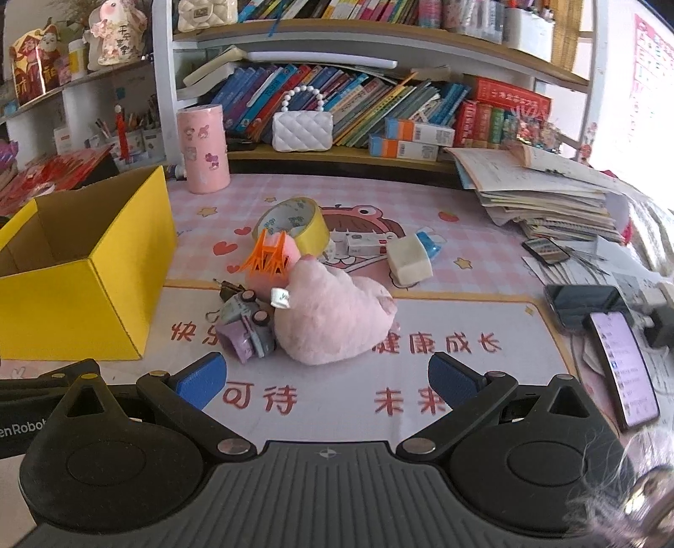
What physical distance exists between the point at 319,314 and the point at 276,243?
75mm

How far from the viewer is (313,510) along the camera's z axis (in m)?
0.040

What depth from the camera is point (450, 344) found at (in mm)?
287

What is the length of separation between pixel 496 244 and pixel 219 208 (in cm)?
45.3

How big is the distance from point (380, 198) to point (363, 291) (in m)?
0.327

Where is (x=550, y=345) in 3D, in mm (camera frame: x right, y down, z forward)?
(251, 73, 279)

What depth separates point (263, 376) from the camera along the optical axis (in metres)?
0.256

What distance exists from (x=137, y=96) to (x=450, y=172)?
970mm

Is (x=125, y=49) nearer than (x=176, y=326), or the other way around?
(x=176, y=326)

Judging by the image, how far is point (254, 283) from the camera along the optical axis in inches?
10.72

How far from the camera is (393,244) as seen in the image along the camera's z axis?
367 mm

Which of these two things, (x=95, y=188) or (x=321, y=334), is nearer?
(x=321, y=334)

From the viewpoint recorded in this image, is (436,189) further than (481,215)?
Yes

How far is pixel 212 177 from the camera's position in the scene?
1.752ft

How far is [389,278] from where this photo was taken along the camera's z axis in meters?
0.364

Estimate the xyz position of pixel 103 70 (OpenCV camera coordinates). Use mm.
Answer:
(-515, -487, 469)

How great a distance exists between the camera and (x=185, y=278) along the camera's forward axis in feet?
1.165

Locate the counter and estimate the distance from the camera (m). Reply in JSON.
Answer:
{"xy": [463, 336], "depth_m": 0.295}
